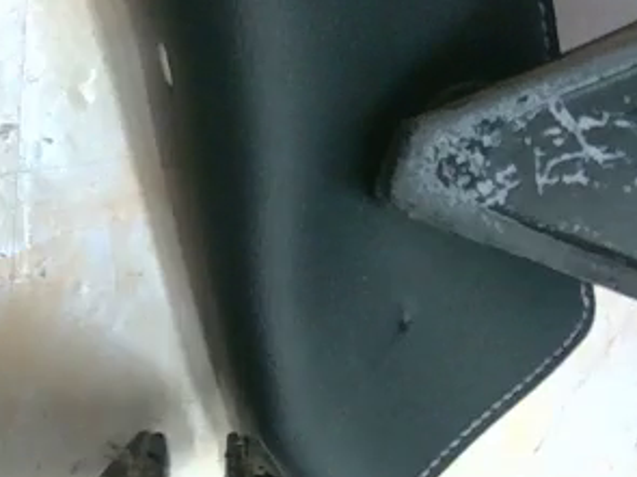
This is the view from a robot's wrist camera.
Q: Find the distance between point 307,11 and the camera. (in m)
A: 0.129
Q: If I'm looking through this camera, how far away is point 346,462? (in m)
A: 0.160
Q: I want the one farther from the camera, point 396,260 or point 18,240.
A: point 396,260
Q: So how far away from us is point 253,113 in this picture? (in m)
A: 0.128
